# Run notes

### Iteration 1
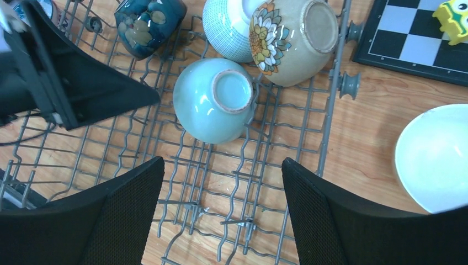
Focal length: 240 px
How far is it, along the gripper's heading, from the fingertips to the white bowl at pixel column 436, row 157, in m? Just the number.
0.072
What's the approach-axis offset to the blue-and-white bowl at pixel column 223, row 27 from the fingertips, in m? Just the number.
0.220

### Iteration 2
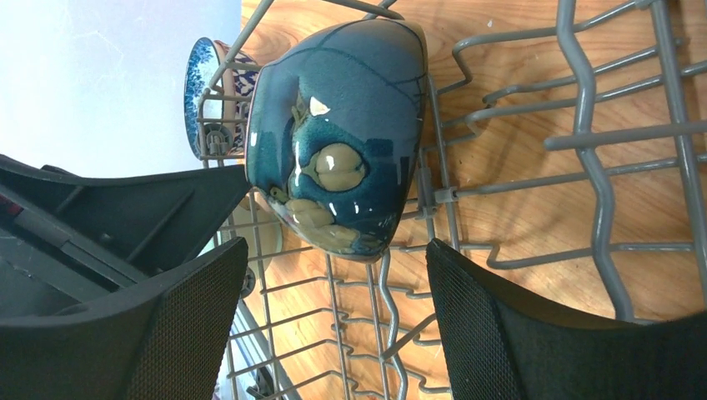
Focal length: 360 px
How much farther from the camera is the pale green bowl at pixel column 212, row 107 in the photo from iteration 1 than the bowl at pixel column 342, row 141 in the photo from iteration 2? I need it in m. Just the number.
0.146
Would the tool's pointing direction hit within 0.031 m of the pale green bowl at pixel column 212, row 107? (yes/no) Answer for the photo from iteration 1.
no
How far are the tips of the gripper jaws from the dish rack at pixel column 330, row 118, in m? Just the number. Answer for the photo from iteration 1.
0.138
